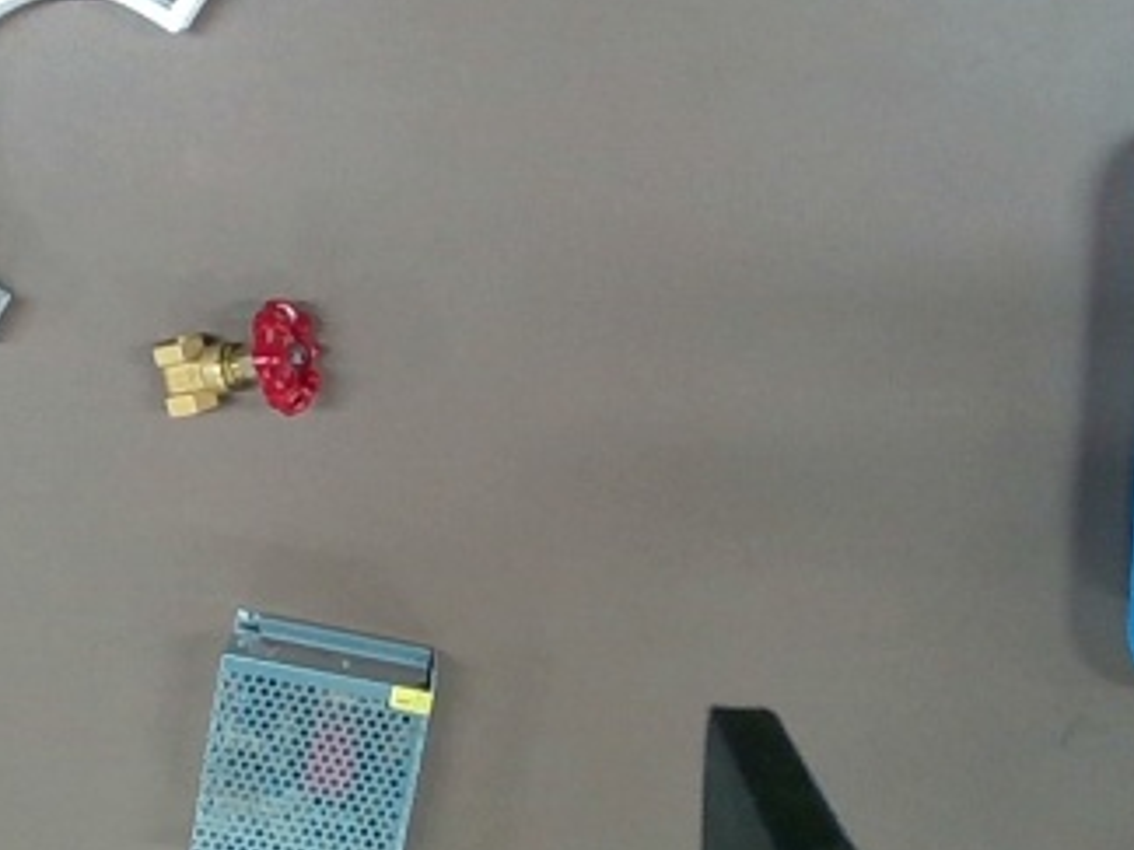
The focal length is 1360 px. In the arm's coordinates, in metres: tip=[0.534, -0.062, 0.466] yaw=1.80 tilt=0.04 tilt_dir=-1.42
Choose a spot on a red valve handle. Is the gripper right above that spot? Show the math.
Red valve handle: pixel (288, 351)
Spot straight below the gripper: (414, 317)
Gap right in the image ≈ -0.055 m
Gap up in the image ≈ -0.010 m
Image right, in the arm's axes = (cos(yaw), sin(yaw)) = (cos(1.80), sin(1.80)) = (-0.227, 0.974)
Image up, in the arm's axes = (-sin(yaw), cos(yaw)) = (-0.974, -0.227)
Move = gap right × image right + gap up × image up = -0.055 × (-0.227, 0.974) + (-0.010) × (-0.974, -0.227) = (0.022, -0.051) m
Target = tip + move = (0.534, -0.062) + (0.022, -0.051) = (0.556, -0.113) m
Distance to move = √(0.022² + (-0.051)²) = 0.056 m
Lined up (within 0.02 m)? 0.056 ≥ 0.02, so no
